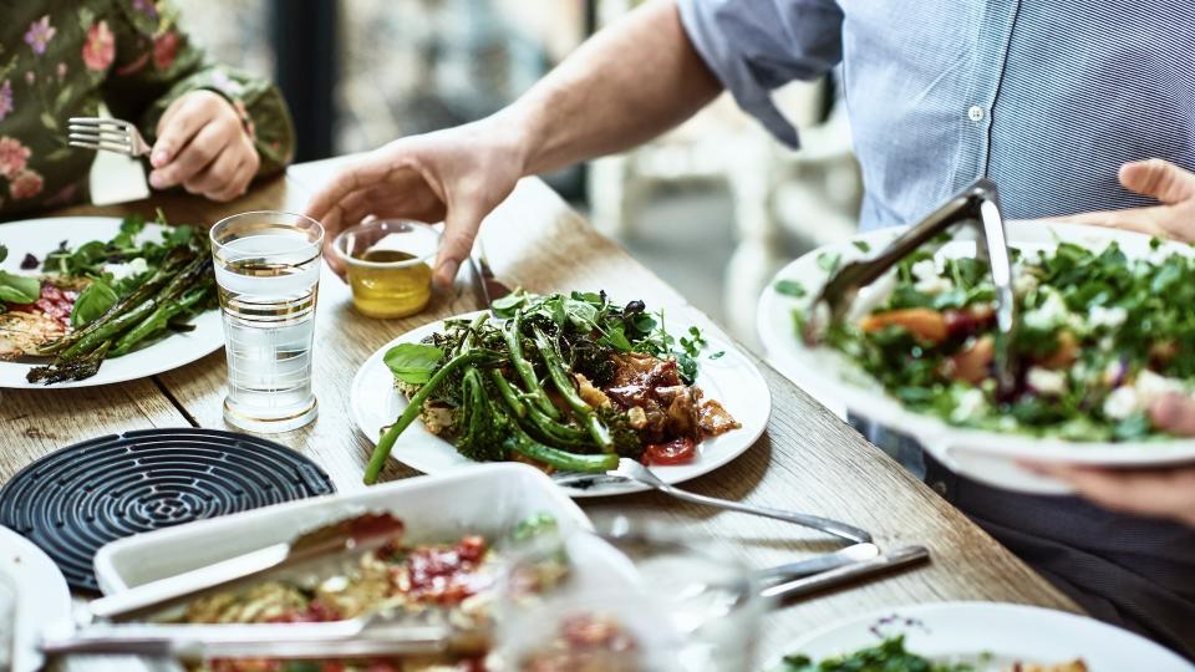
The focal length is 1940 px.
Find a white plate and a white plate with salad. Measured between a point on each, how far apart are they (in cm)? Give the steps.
White plate: pixel (712, 380), depth ≈ 131.3 cm
White plate with salad: pixel (608, 393), depth ≈ 125.9 cm
Difference across the image ≈ 7.1 cm
Depth difference = 131.3 - 125.9 = 5.4 cm
Distance = √(difference across the image² + depth difference²) = √(7.1² + 5.4²) = 8.9 cm
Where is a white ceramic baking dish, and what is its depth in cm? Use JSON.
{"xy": [281, 523], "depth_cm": 106.3}
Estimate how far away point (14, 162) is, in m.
1.568
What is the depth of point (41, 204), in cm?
161.5
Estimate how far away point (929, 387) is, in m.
1.043
